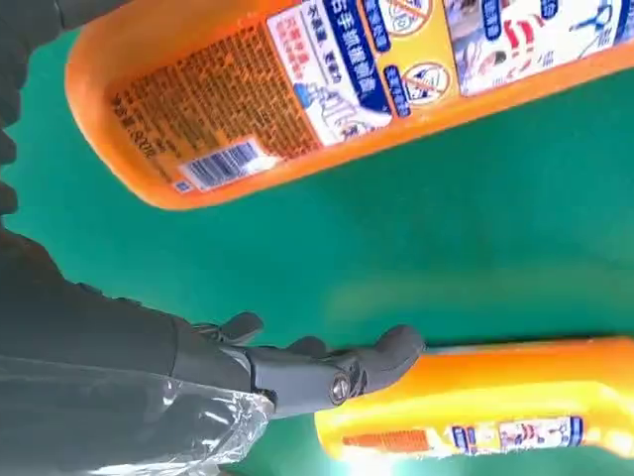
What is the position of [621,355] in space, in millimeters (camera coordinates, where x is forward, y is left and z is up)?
(279, -199, -77)

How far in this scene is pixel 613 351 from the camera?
28.3 cm

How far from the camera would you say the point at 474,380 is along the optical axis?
0.953 feet

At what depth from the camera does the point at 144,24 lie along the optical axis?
132mm

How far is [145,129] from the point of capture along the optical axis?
15.3cm

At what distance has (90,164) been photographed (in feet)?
0.824

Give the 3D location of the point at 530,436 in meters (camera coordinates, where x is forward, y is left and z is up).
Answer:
(0.289, -0.144, -0.135)

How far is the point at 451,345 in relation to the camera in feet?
1.096

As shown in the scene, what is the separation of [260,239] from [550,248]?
17.6 cm

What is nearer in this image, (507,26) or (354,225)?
(507,26)

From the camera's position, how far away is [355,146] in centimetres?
15.9

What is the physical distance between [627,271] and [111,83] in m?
0.293

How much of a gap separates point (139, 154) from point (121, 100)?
21 millimetres

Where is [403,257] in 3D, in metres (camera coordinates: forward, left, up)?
(0.272, -0.055, -0.012)

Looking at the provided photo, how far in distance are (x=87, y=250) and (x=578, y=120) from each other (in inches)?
12.23

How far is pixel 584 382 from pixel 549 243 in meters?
0.098

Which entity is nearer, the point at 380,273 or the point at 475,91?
the point at 475,91

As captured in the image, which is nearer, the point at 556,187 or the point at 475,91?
the point at 475,91

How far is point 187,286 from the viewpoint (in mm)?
319

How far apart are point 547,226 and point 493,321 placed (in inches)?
3.69

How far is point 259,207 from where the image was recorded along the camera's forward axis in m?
0.258
